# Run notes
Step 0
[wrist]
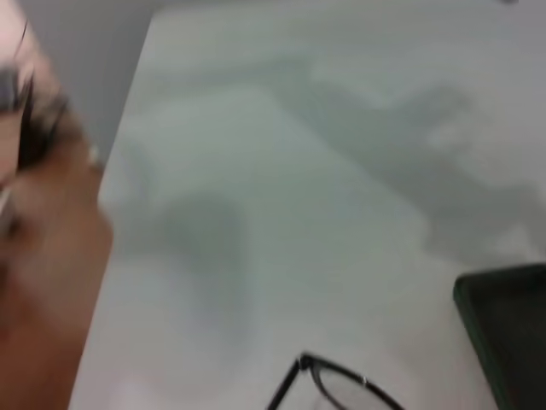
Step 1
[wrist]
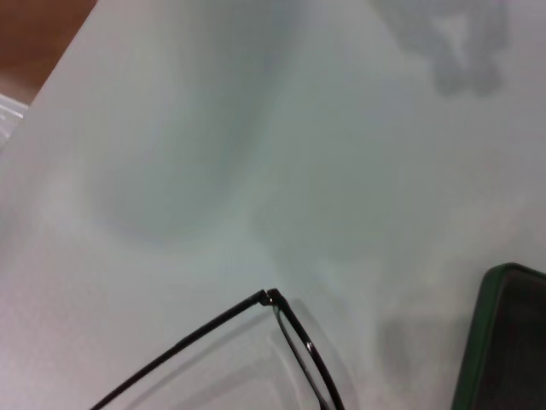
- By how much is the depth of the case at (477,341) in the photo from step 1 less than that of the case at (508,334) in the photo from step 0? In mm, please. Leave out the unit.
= 50
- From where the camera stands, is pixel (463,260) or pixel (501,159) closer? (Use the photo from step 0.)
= pixel (463,260)
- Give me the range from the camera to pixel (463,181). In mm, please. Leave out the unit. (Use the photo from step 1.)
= 292
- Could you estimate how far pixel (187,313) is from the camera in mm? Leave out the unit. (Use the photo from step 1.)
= 251
